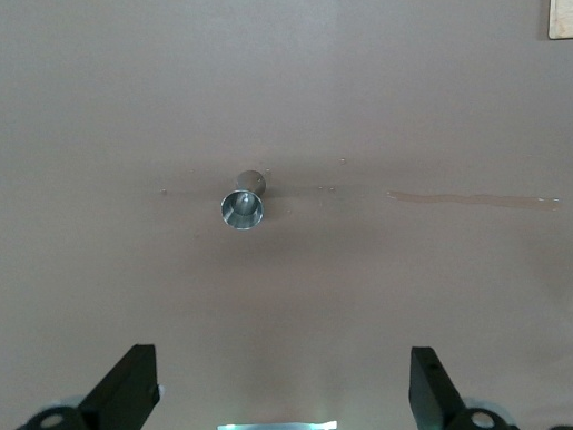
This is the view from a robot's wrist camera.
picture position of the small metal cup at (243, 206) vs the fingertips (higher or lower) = Higher.
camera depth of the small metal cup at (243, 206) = 21.1 in.
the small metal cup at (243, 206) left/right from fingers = Left: 3.1 in.
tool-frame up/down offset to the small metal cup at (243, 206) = Up: 0.3 in.
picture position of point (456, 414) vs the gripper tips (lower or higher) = Lower.
